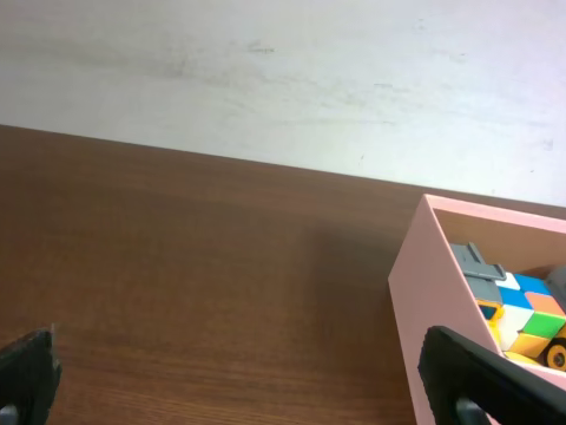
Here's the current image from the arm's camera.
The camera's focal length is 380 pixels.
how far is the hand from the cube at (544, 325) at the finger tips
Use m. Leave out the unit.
0.327
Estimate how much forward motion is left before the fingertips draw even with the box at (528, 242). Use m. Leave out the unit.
0.229
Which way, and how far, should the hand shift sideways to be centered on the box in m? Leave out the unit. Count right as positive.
0.261
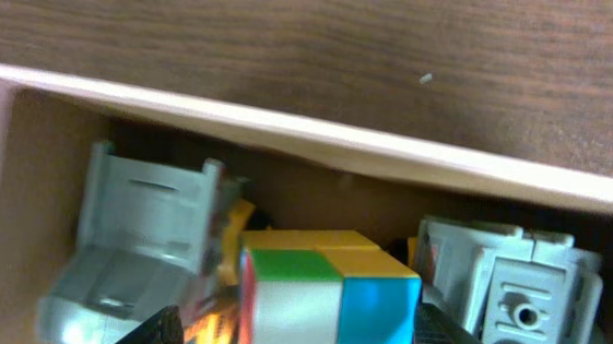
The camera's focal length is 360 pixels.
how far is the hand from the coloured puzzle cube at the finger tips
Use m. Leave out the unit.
0.014
